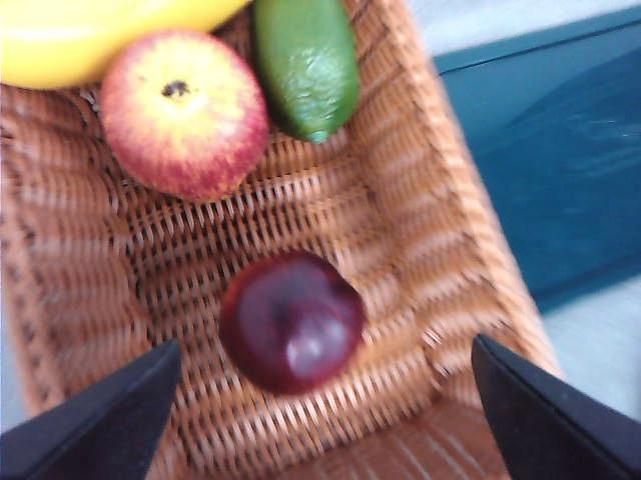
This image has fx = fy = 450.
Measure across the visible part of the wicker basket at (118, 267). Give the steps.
True size ≈ 19.7 cm
Edges: (14, 341), (495, 220)
Size in pixels = √((495 − 14)² + (341 − 220)²) = 496 px
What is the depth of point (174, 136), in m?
0.177
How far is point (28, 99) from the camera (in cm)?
20.0
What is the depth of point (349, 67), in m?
0.213
